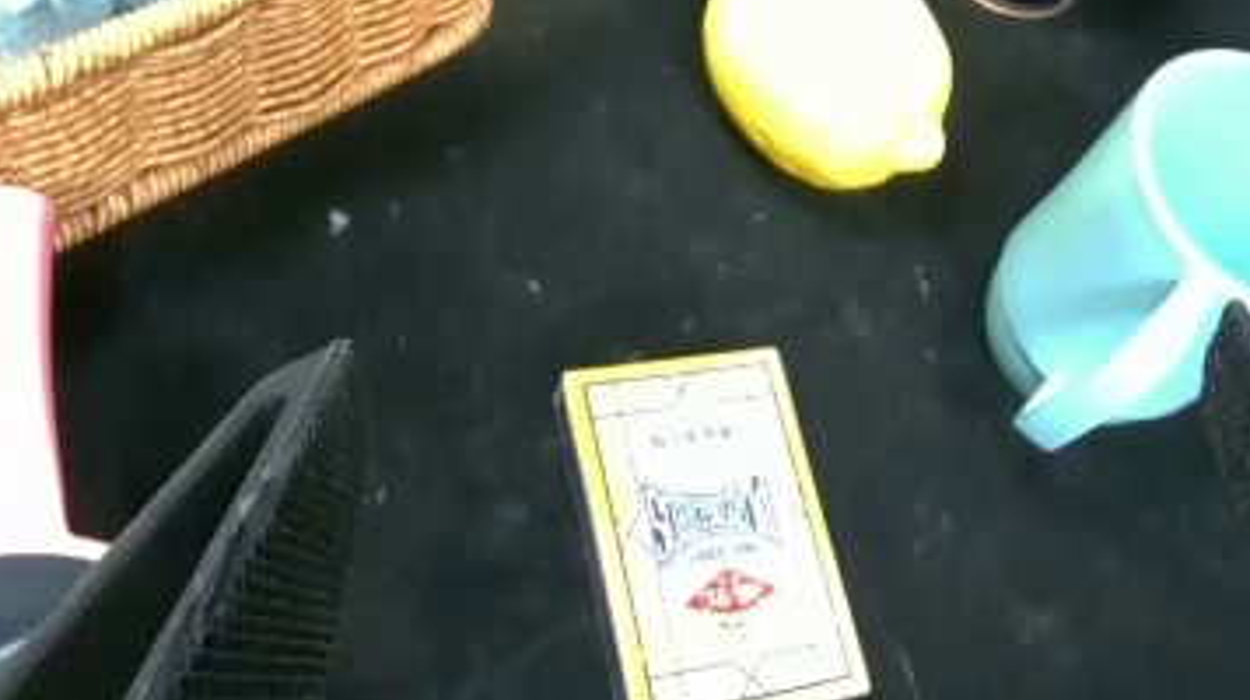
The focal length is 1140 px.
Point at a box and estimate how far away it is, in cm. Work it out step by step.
Location: (712, 540)
Endpoints: (597, 560), (825, 518)
Span in the image = √((825 - 597)² + (560 - 518)²) = 232 px
True span ≈ 6.2 cm
Distance from the camera = focal length · true span / span in the image = 1140 · 6.2 / 232 = 30.5 cm
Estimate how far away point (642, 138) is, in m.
0.358
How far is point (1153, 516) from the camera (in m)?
0.347
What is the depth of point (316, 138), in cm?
32.8
